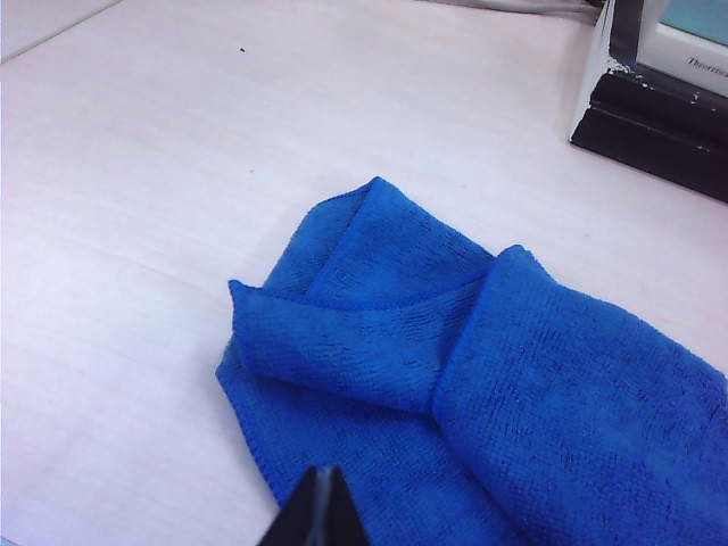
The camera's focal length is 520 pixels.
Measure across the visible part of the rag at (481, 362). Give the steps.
Actual span ≈ 18.5 cm
Opposite edges: (222, 362), (705, 362)
Span in pixels = 705 − 222 = 483 px
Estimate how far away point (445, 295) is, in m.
0.220
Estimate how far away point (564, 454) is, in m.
0.173
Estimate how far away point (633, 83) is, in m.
0.316
